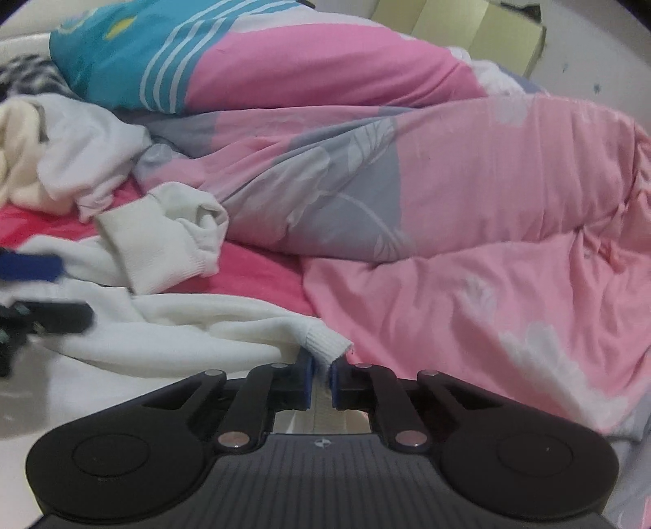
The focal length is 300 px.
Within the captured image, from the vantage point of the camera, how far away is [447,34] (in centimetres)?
119.7

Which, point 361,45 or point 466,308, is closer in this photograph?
point 466,308

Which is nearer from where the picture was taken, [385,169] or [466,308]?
[466,308]

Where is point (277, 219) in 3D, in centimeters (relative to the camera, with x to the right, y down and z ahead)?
(-4.0, -5.2, 26.1)

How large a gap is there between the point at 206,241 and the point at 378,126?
0.17m

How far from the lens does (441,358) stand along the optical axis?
18.8 centimetres

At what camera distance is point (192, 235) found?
0.650 feet

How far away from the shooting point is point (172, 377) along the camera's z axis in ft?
0.42

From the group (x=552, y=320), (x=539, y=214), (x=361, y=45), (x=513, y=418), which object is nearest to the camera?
(x=513, y=418)

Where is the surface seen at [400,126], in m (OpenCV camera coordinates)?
(0.067, -0.132, 0.234)

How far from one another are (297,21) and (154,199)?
10.89 inches

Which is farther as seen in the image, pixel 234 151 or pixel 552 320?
pixel 234 151

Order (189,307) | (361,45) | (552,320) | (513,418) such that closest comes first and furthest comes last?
(513,418) → (189,307) → (552,320) → (361,45)

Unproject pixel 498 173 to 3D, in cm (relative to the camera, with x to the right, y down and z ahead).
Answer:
(15.3, -9.1, 22.1)

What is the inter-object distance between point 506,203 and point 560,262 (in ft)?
0.24

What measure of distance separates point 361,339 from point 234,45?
13.28 inches

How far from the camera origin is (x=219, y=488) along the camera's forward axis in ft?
0.13

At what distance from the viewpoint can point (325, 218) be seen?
9.93 inches

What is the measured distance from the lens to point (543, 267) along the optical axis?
0.21m

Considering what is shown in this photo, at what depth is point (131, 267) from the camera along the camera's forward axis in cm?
16.9

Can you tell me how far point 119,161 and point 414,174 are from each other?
307mm

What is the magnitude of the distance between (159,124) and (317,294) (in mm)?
296

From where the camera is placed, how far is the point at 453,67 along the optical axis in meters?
0.27
